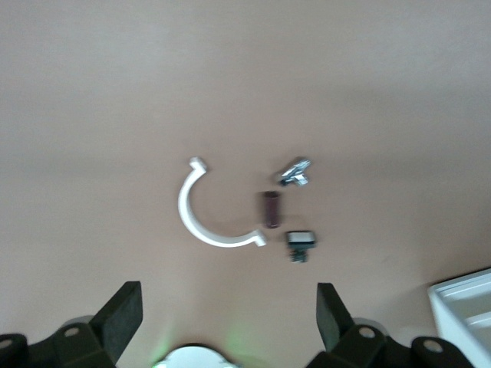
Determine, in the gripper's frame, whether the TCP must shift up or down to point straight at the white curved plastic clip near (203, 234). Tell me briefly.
Shift down.
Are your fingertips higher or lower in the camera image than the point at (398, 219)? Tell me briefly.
In the camera image, the fingertips appear lower than the point at (398, 219).
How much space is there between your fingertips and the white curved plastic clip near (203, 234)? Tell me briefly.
roughly 390 millimetres
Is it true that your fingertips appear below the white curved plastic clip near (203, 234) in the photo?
Yes.
